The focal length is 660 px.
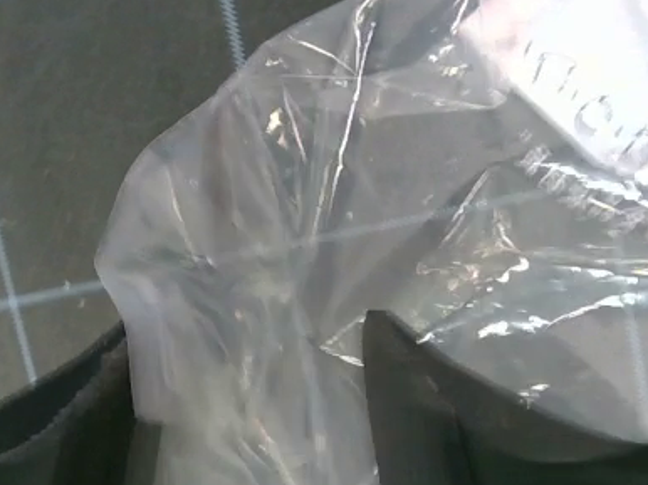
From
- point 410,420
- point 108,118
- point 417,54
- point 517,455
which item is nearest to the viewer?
point 517,455

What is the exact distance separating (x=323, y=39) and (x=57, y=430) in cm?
16.0

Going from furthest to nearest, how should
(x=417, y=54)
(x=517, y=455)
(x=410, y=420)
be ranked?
(x=417, y=54) > (x=410, y=420) > (x=517, y=455)

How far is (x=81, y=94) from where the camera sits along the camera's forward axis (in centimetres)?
22.4

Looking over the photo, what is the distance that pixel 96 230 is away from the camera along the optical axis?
22.9 centimetres

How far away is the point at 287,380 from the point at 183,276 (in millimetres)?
50

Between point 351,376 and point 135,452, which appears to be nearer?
point 135,452

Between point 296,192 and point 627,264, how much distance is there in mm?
105

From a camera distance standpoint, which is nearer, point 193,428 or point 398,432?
point 398,432

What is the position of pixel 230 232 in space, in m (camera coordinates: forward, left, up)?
(0.218, 0.031, 0.003)

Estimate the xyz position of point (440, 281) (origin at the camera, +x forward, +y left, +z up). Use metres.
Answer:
(0.213, -0.037, -0.012)

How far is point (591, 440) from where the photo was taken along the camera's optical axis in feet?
0.245

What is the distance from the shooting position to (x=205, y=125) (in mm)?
218

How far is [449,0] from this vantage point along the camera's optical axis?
202mm

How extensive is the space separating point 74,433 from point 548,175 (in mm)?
166

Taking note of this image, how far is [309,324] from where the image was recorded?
0.219m

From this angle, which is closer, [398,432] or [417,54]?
[398,432]

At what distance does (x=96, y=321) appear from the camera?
9.17 inches

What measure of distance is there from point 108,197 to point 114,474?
0.150 m

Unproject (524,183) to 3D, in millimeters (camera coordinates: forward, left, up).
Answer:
(206, -61, 18)

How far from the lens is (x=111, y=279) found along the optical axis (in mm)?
230

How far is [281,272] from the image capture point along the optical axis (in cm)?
21.7

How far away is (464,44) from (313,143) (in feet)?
0.178
